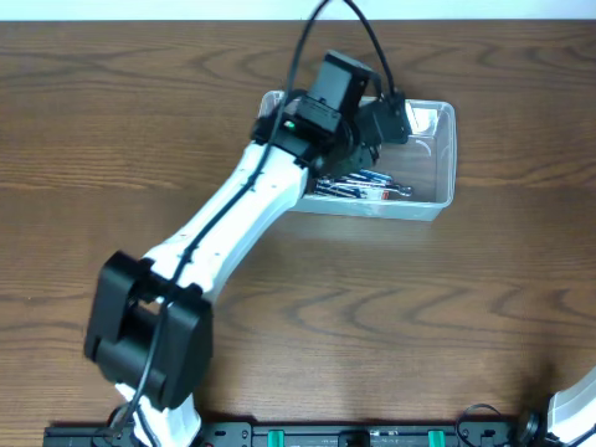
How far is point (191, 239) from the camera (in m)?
0.476
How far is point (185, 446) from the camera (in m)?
0.663
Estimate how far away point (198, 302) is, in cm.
43.9
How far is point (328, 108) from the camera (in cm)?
60.7
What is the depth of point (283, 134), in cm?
56.5
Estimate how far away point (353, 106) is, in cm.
62.9
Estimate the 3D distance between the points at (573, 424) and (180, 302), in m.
0.468
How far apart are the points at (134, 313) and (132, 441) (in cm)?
25.9
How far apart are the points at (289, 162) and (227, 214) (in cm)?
8.7
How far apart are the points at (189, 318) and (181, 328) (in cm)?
1.0
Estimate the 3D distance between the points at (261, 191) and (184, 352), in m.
0.160
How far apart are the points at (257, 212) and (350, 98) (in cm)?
19.2
